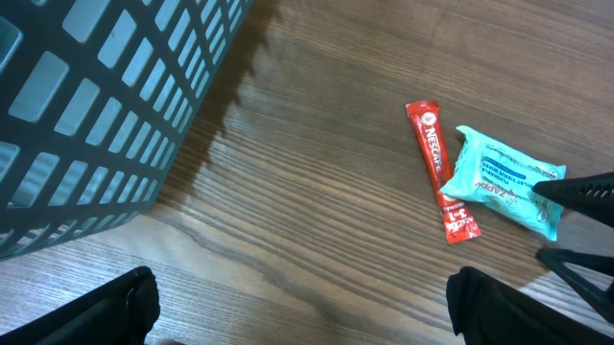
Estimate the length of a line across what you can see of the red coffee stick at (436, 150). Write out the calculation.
Physical size ≈ 15.4 cm
Opposite edges: (421, 101), (464, 240)
Apparent size = √((464 - 421)² + (240 - 101)²) = 145 px
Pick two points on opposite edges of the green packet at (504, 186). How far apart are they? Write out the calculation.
Physical size ≈ 6.6 cm
Opposite edges: (495, 210), (519, 151)
Apparent size = √((519 - 495)² + (210 - 151)²) = 64 px
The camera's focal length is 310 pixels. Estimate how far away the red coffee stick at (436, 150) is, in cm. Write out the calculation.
Distance from the camera = focal length · physical size / apparent size = 310 · 15.4 / 145 = 32.9 cm
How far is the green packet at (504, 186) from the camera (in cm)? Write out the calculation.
Distance from the camera = focal length · physical size / apparent size = 310 · 6.6 / 64 = 32.0 cm
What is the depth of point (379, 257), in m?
0.319
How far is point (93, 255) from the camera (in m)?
0.303
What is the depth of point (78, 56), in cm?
12.8
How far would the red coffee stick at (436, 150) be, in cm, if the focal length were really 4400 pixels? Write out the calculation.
Distance from the camera = focal length · physical size / apparent size = 4400 · 15.4 / 145 = 467.3 cm
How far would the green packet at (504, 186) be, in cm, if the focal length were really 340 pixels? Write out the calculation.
Distance from the camera = focal length · physical size / apparent size = 340 · 6.6 / 64 = 35.1 cm
